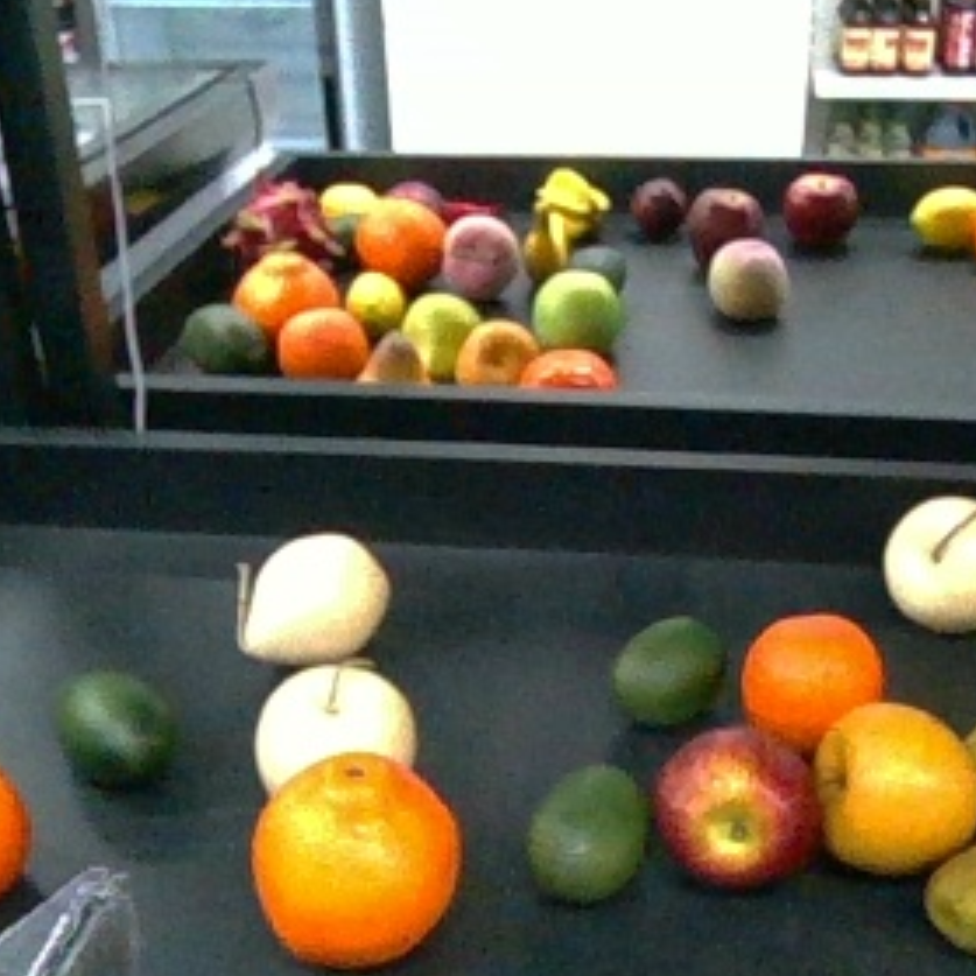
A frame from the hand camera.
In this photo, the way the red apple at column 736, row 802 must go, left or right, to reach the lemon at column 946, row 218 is right.
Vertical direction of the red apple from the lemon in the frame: down
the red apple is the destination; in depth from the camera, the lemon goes closer
